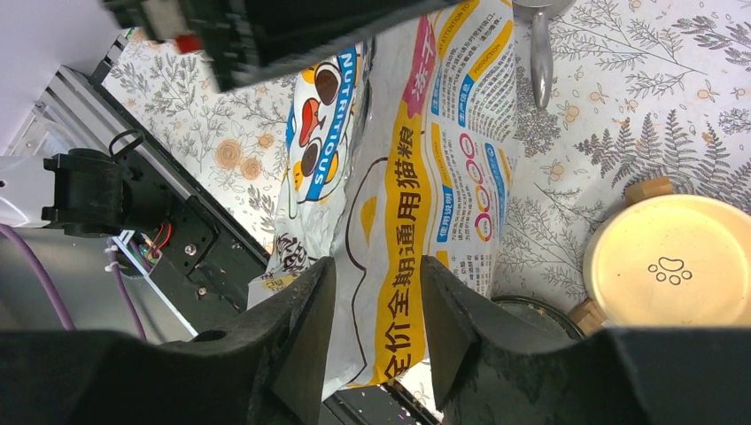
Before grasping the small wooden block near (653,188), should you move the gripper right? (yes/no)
Yes
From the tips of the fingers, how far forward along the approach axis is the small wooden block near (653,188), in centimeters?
13.5 centimeters
